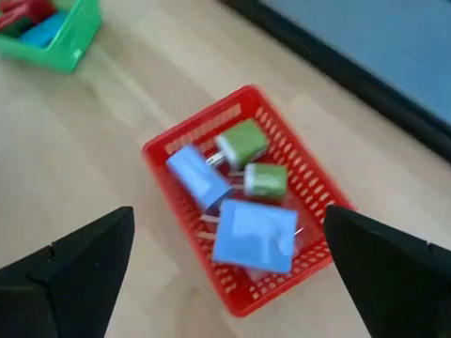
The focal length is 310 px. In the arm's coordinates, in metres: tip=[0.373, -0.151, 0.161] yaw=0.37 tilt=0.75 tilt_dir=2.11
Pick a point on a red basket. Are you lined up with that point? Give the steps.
Red basket: pixel (246, 295)
Going straight down, the gripper lands at: (245, 254)
Error right in the image ~ -0.001 m
Error up in the image ~ -0.027 m
Image right, in the arm's axes = (cos(yaw), sin(yaw)) = (cos(0.37), sin(0.37)) = (0.932, 0.362)
Image up, in the arm's axes = (-sin(yaw), cos(yaw)) = (-0.362, 0.932)
Move = error right * image right + error up * image up = -0.001 * (0.932, 0.362) + (-0.027) * (-0.362, 0.932) = (0.009, -0.026) m
Goal = tip + move = (0.373, -0.151) + (0.009, -0.026) = (0.382, -0.177) m
Distance to move = sqrt(0.009**2 + (-0.026)**2) = 0.028 m
Lined up (within 0.02 m)? 0.028 >= 0.02, so no
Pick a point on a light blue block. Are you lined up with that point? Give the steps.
Light blue block: pixel (256, 225)
Going straight down, the gripper lands at: (245, 254)
Error right in the image ~ 0.009 m
Error up in the image ~ 0.020 m
Image right, in the arm's axes = (cos(yaw), sin(yaw)) = (cos(0.37), sin(0.37)) = (0.932, 0.362)
Image up, in the arm's axes = (-sin(yaw), cos(yaw)) = (-0.362, 0.932)
Move = error right * image right + error up * image up = 0.009 * (0.932, 0.362) + 0.020 * (-0.362, 0.932) = (0.001, 0.022) m
Goal = tip + move = (0.373, -0.151) + (0.001, 0.022) = (0.374, -0.129) m
Distance to move = sqrt(0.001**2 + 0.022**2) = 0.022 m
Lined up (within 0.02 m)? 0.022 >= 0.02, so no
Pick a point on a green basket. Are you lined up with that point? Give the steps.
Green basket: pixel (69, 42)
Going straight down, the gripper lands at: (245, 254)
Error right in the image ~ -0.185 m
Error up in the image ~ 0.235 m
Image right, in the arm's axes = (cos(yaw), sin(yaw)) = (cos(0.37), sin(0.37)) = (0.932, 0.362)
Image up, in the arm's axes = (-sin(yaw), cos(yaw)) = (-0.362, 0.932)
Move = error right * image right + error up * image up = -0.185 * (0.932, 0.362) + 0.235 * (-0.362, 0.932) = (-0.257, 0.152) m
Goal = tip + move = (0.373, -0.151) + (-0.257, 0.152) = (0.116, 0.001) m
Distance to move = sqrt((-0.257)**2 + 0.152**2) = 0.299 m
Lined up (within 0.02 m)? 0.299 >= 0.02, so no
